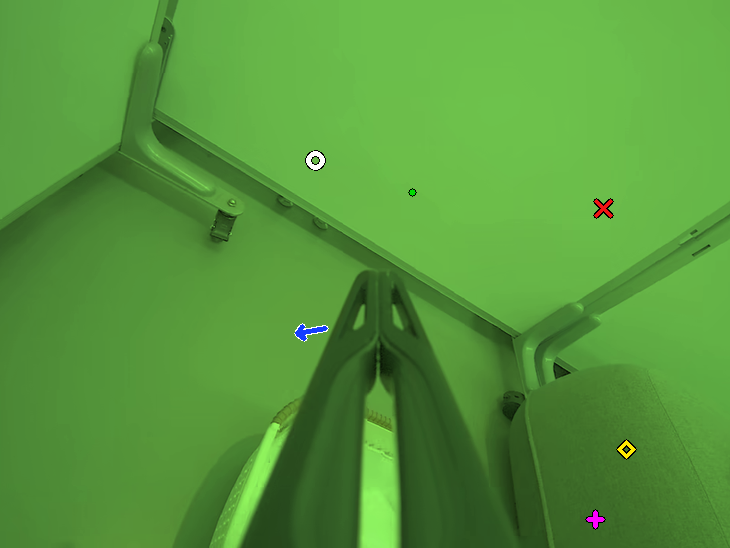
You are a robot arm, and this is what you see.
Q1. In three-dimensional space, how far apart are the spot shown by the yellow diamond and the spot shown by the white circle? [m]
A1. 0.717 m

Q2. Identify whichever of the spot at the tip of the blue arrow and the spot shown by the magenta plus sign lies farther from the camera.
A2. The spot at the tip of the blue arrow, it's more distant.

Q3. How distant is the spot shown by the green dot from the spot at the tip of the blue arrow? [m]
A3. 0.359 m or so.

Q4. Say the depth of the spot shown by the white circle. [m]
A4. Roughly 0.740 m.

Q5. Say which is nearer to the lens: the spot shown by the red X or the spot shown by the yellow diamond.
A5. The spot shown by the yellow diamond is closer.

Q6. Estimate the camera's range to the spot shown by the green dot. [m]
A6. That's 0.752 m.

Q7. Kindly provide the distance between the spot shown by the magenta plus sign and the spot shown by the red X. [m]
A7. Close to 0.541 m.

